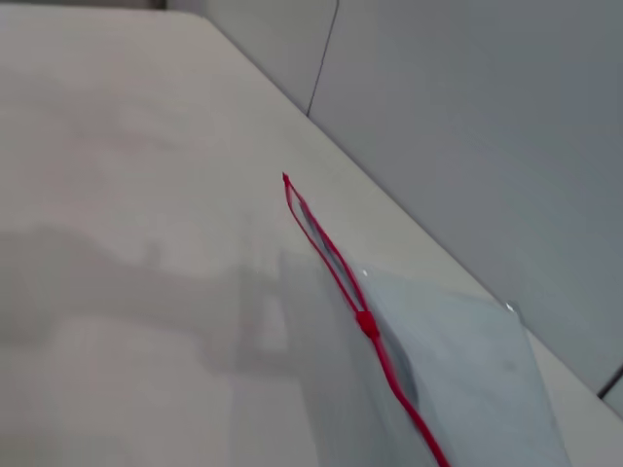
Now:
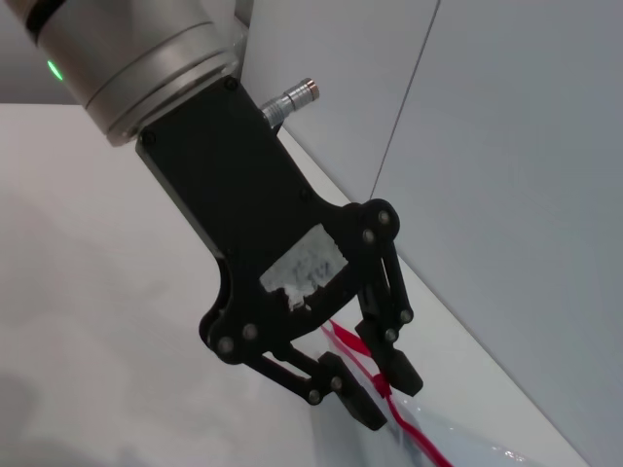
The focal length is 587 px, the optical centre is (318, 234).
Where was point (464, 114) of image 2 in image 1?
out of view
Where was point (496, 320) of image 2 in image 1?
[440, 200]
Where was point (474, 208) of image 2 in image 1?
[416, 86]
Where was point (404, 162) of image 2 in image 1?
[343, 47]
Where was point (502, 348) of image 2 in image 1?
[446, 228]
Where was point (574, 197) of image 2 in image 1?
[517, 58]
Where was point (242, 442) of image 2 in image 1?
[182, 318]
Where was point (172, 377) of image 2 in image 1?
[102, 260]
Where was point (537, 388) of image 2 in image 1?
[481, 263]
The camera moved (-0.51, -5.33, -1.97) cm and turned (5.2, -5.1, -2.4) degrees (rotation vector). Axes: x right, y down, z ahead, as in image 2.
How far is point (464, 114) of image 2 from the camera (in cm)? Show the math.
Match in image 1: out of view, so can't triangulate
Estimated depth ≈ 52.4 cm
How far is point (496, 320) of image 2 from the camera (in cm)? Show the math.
Match in image 1: (440, 200)
Lens distortion: small
Corrected for the turn = (440, 200) rotated by (-5.2, 5.1, 2.4) degrees = (496, 260)
Parallax in y = 260 - 320 = -60 px
Pixels from centre = 260 - 234 = 26 px
Depth = (focal length · move down - pixels from centre · move ahead) / parallax = (587 · (-5.33) - 26 · (-1.97)) / (-60) = (-3128.71 - (-51.22)) / (-60) = -3077.49 / (-60) = 51.3 cm
